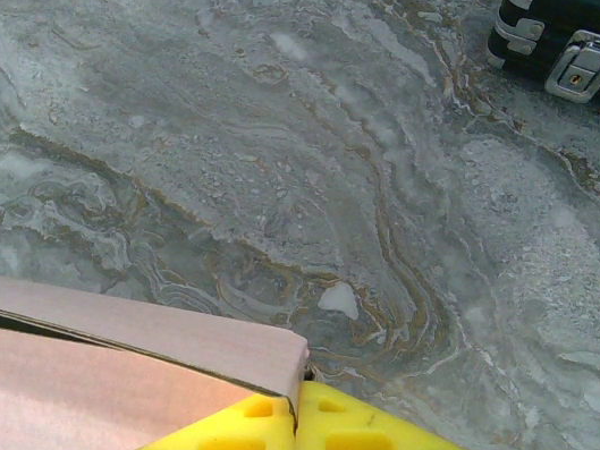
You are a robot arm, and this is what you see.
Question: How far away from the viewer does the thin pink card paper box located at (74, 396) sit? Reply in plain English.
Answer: In camera coordinates, the thin pink card paper box located at (74, 396) has a depth of 0.095 meters.

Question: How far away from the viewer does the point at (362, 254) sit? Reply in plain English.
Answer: In camera coordinates, the point at (362, 254) has a depth of 0.243 meters.

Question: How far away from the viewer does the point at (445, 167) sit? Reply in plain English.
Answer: In camera coordinates, the point at (445, 167) has a depth of 0.259 meters.

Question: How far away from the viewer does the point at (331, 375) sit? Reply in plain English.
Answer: In camera coordinates, the point at (331, 375) has a depth of 0.219 meters.

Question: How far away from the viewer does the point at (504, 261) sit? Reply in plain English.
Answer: In camera coordinates, the point at (504, 261) has a depth of 0.234 meters.

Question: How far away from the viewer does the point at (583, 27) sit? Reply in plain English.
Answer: In camera coordinates, the point at (583, 27) has a depth of 0.223 meters.

